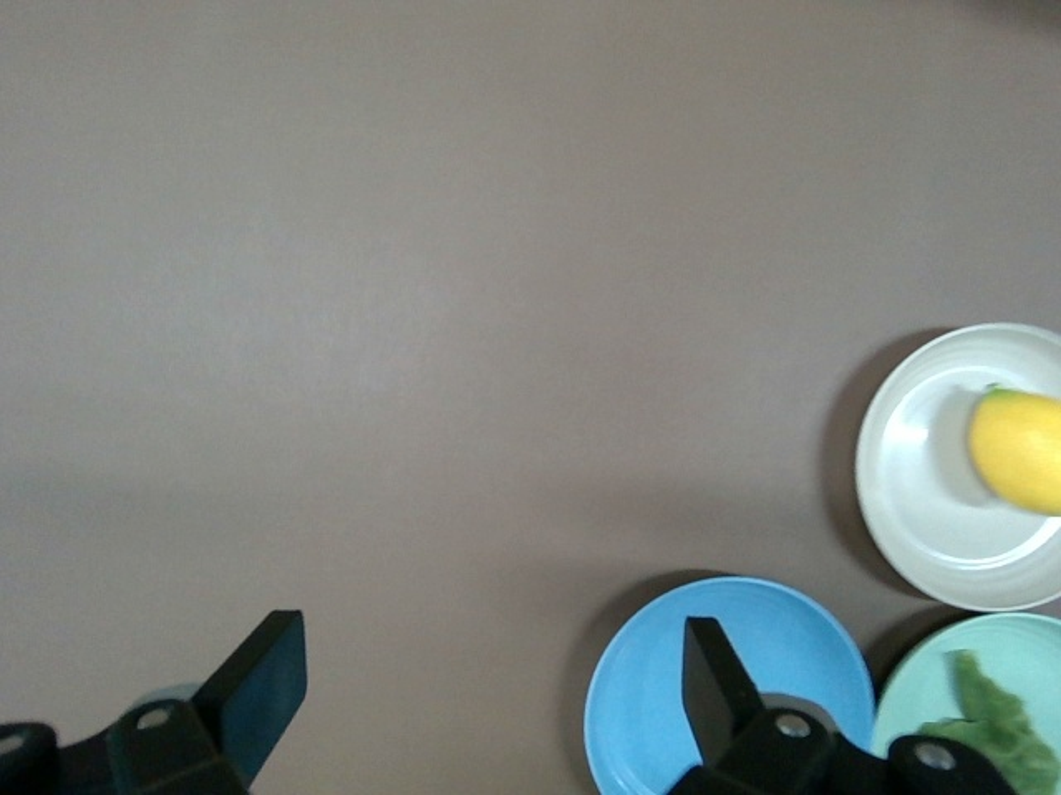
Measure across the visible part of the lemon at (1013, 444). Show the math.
Real size ≈ 7.7 cm
Edges: (1013, 390), (1013, 504)
Size in pixels = 504 - 390 = 114 px
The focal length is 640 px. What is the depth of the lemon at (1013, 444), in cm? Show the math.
Depth = focal length × real size / size in pixels = 640 × 7.7 / 114 = 43.2 cm
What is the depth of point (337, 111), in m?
0.44
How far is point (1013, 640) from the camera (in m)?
0.45
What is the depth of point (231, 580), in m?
0.45
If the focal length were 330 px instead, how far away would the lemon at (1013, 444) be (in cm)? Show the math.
Depth = focal length × real size / size in pixels = 330 × 7.7 / 114 = 22.3 cm
